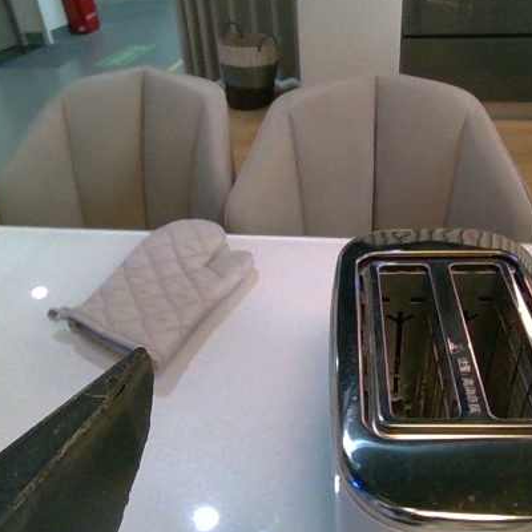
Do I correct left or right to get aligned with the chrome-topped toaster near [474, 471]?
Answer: Right.
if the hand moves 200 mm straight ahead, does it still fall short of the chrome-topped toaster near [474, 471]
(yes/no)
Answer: No.
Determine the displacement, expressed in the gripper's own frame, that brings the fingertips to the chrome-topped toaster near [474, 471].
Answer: 63 mm right, then 149 mm down, then 91 mm forward.
